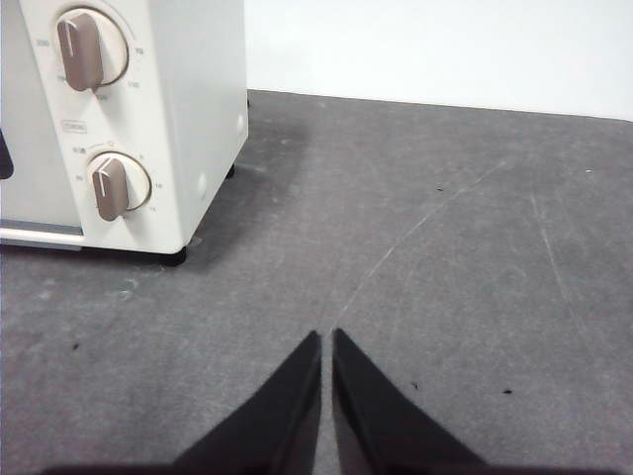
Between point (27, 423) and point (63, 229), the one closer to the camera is point (27, 423).
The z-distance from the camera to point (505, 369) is 26.7 centimetres.
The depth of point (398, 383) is 25.4 centimetres.
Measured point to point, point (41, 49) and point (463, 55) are 57.5 centimetres apart.
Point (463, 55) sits 65.2 centimetres from the camera.
